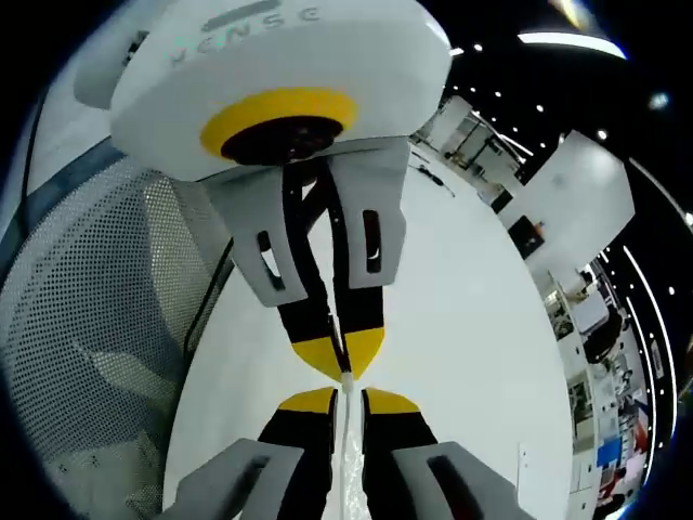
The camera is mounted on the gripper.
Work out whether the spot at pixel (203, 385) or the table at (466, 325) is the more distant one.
The table at (466, 325) is the farther one.
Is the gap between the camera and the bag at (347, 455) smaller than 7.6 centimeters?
no
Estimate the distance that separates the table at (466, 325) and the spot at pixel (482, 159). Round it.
The distance is about 590 centimeters.
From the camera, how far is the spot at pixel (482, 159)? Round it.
442 centimeters, roughly.
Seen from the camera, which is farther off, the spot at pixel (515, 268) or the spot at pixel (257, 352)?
The spot at pixel (515, 268) sits farther back.
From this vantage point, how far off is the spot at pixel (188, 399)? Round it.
The depth is 15 centimeters.
